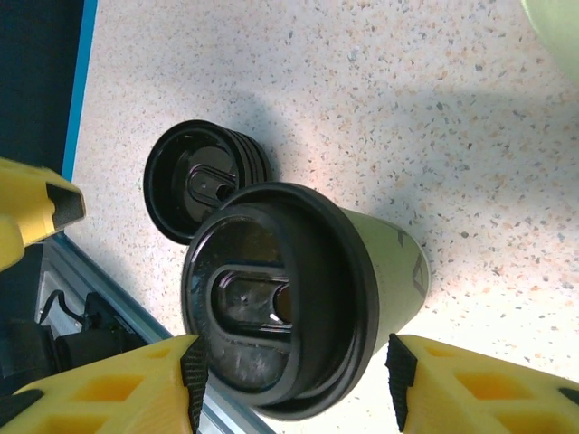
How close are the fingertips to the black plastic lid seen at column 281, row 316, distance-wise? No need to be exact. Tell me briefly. That's about 1 inch.
